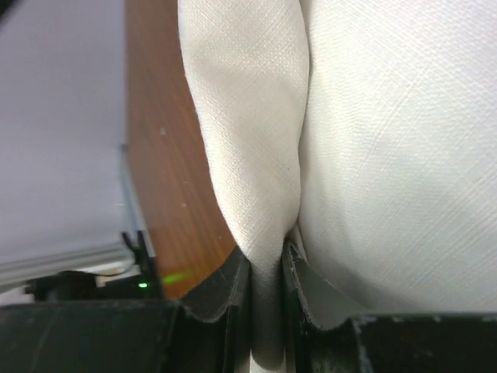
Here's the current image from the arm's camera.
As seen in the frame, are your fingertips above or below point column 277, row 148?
The fingertips appear below point column 277, row 148 in the frame.
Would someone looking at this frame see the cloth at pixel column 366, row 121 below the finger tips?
No.
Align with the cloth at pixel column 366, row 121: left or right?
I'd say right.
